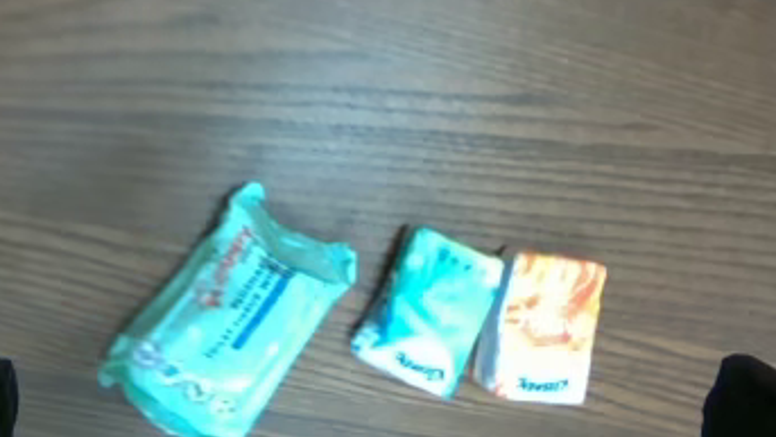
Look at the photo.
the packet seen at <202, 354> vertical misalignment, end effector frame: Down: 177 mm.
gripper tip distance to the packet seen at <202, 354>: 272 mm.
